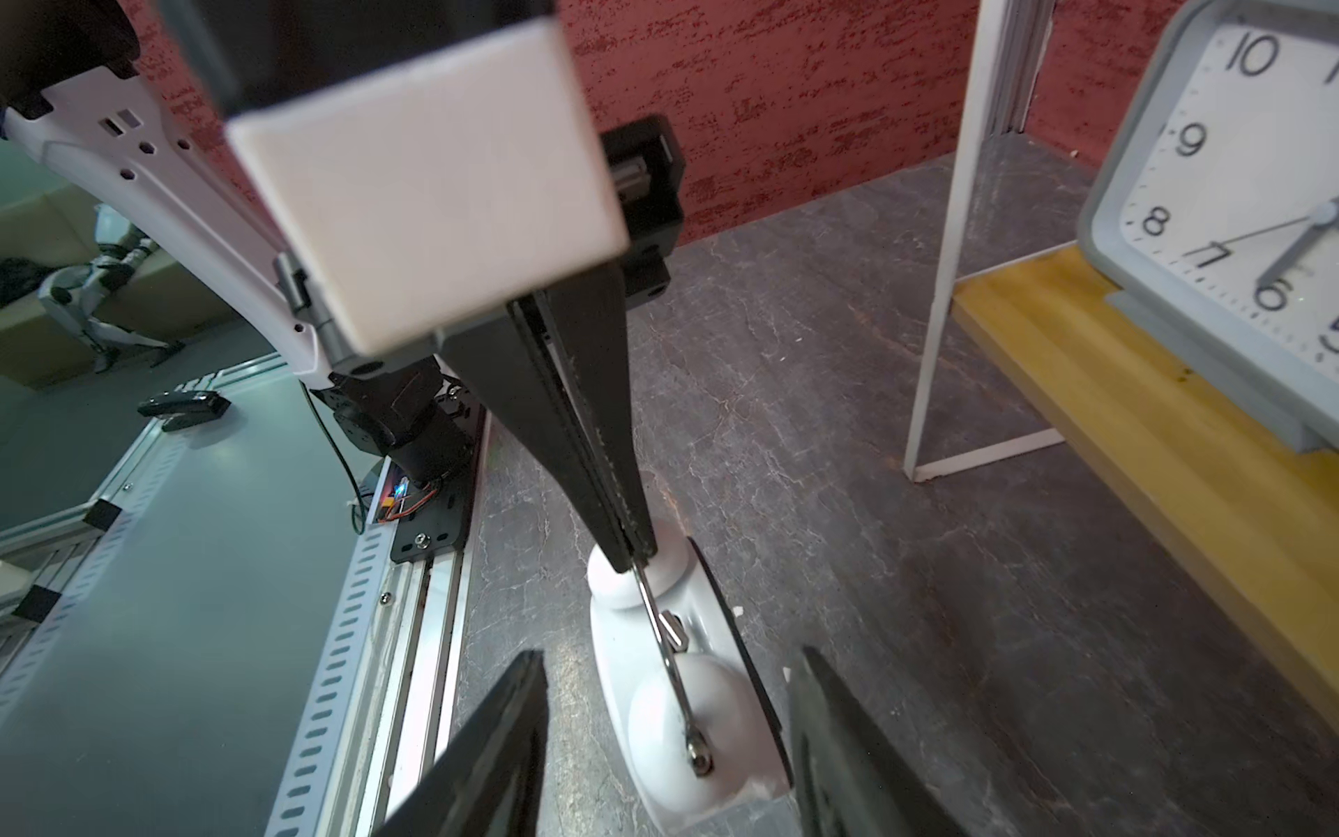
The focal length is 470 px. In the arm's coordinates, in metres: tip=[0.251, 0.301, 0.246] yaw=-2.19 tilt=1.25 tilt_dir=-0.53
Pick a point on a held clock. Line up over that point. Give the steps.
Held clock: at (644, 675)
Where the gripper would land: (698, 727)
Error right in the picture ≈ -0.017 m
Error up in the picture ≈ 0.015 m
Picture right, in the arm's axes = (cos(yaw), sin(yaw)) = (cos(-2.19), sin(-2.19)) = (-0.580, -0.814)
Picture up, in the arm's axes = (-sin(yaw), cos(yaw)) = (0.814, -0.580)
Move = error right · picture right + error up · picture up = -0.017 · (-0.580, -0.814) + 0.015 · (0.814, -0.580) = (0.022, 0.005) m
New position = tip + move = (0.251, 0.301) + (0.022, 0.005) = (0.273, 0.306) m
Distance to move = √(0.022² + 0.005²) = 0.023 m
Lined up before the move (within 0.02 m)? 0.023 ≥ 0.02, so no
